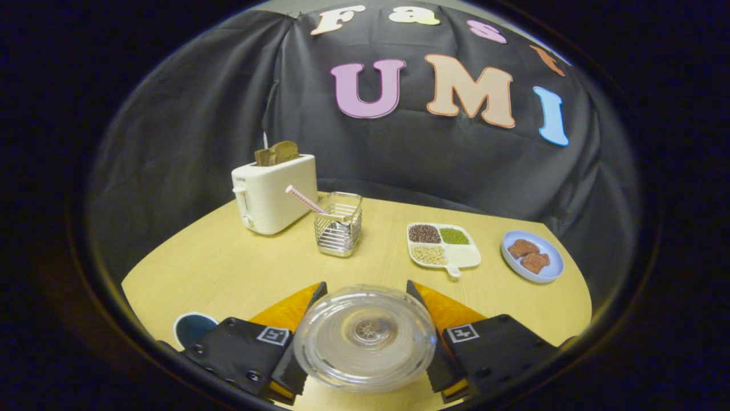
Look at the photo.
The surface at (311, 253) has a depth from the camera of 13 inches.
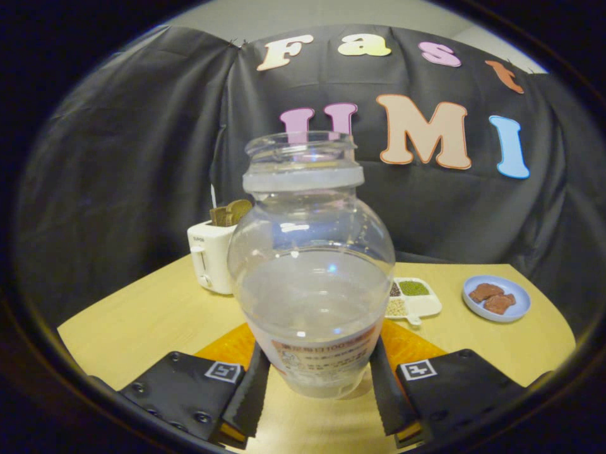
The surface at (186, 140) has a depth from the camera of 28 inches.
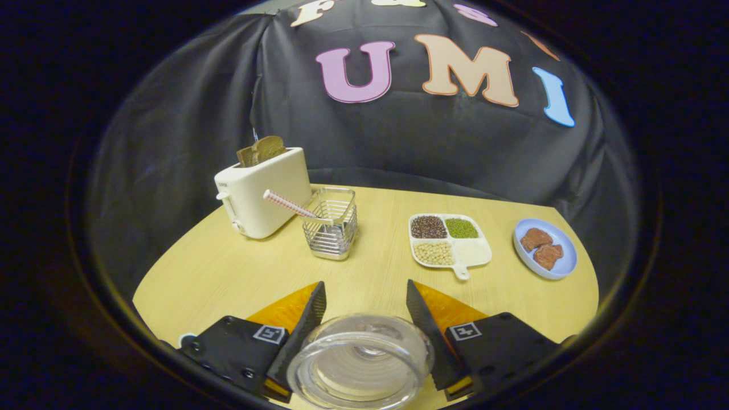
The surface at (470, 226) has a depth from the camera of 14 inches.
